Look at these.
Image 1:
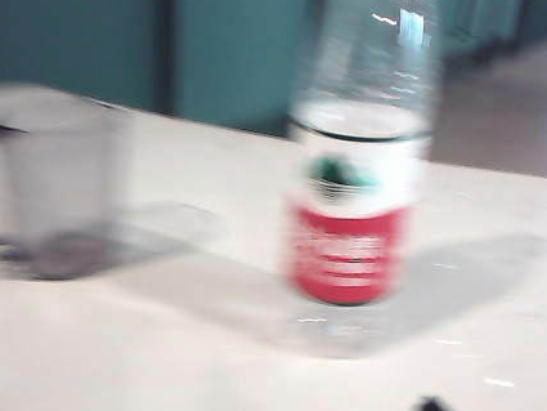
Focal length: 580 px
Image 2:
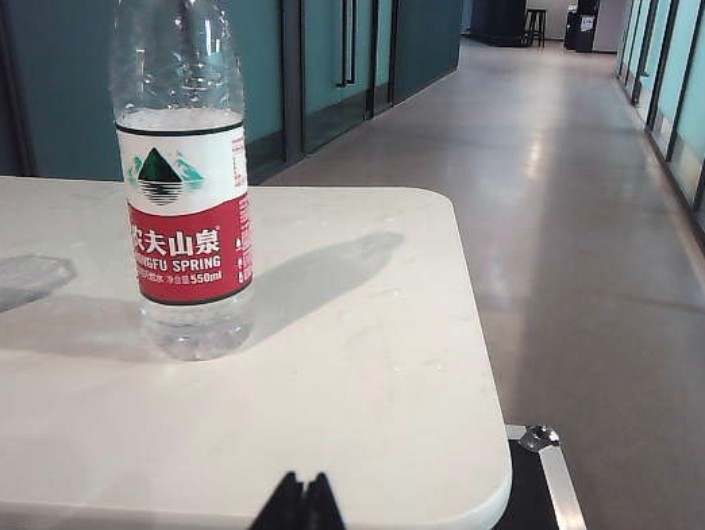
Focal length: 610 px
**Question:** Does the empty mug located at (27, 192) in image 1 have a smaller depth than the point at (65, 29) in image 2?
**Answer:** yes

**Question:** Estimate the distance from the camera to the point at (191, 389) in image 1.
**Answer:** 29.3 cm

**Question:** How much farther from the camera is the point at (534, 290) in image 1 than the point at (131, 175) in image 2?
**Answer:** 9.3 cm

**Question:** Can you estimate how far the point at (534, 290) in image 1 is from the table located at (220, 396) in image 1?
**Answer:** 23.0 cm

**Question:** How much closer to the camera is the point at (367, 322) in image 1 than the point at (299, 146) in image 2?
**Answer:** 350.1 cm

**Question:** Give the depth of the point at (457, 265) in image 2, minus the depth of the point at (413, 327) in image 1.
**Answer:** 11.6 cm

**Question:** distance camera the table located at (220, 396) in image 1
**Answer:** 29.1 cm

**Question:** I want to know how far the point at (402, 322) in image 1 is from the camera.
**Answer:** 35.6 cm

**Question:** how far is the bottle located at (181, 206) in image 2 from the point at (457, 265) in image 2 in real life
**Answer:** 23.4 cm

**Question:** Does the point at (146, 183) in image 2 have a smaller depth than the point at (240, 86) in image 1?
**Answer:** yes

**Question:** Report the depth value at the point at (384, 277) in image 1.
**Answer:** 30.7 cm

